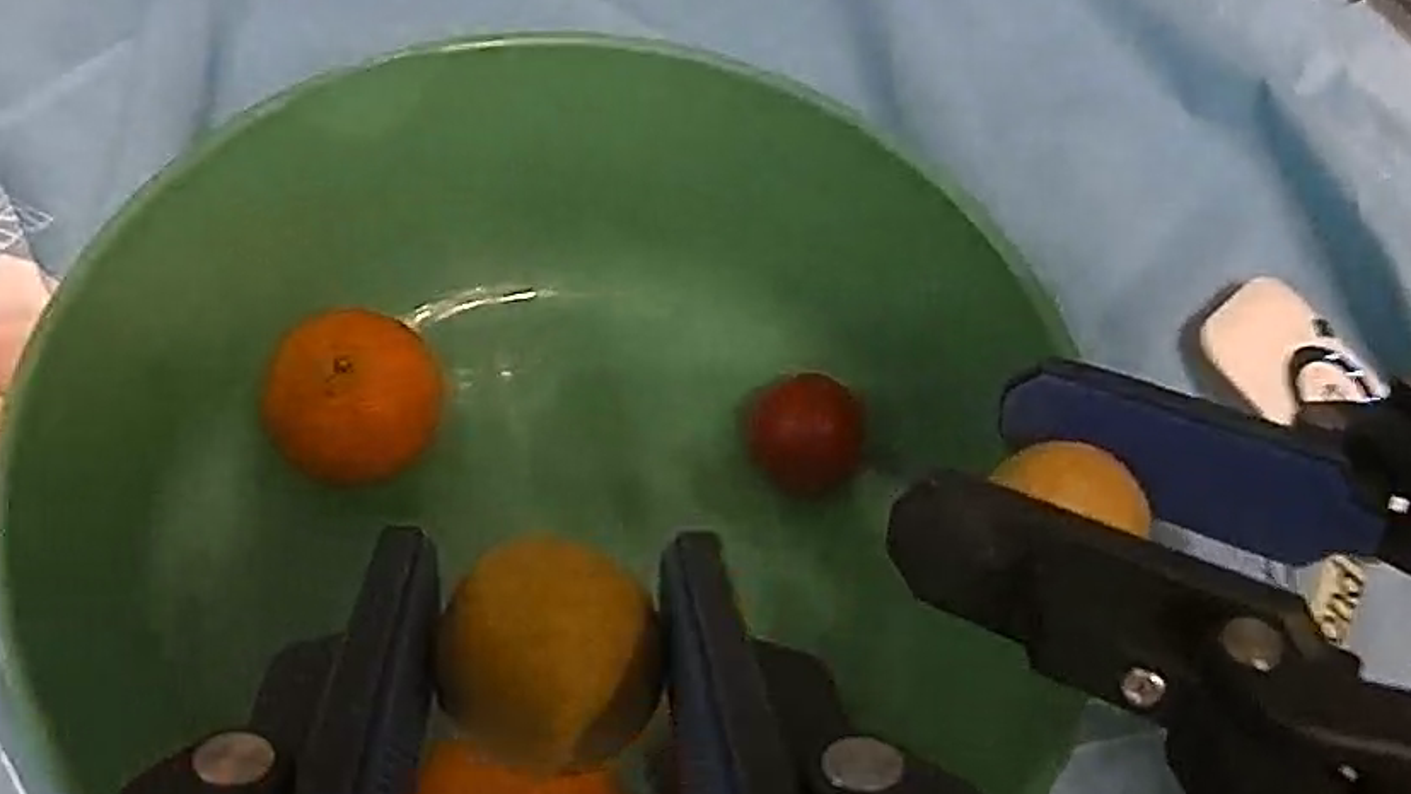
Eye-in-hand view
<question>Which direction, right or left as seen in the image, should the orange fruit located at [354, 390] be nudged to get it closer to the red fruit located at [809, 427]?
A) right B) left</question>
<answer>A</answer>
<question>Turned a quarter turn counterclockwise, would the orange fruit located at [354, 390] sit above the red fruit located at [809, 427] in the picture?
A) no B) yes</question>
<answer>A</answer>
